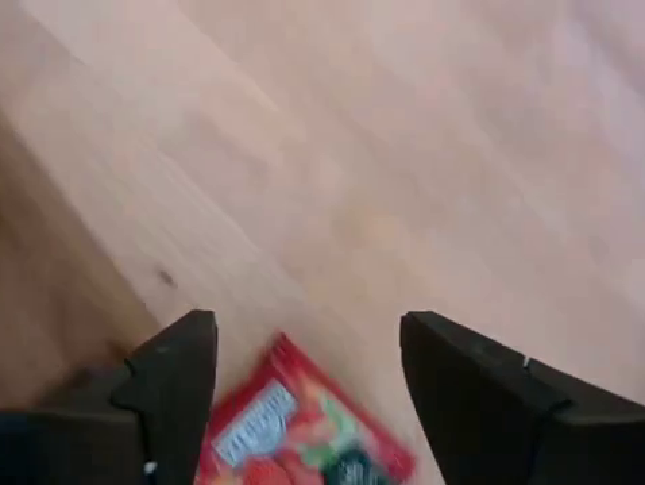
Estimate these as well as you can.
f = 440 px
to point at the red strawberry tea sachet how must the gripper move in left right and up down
Correction is 0.1cm to the left and 6.6cm down.

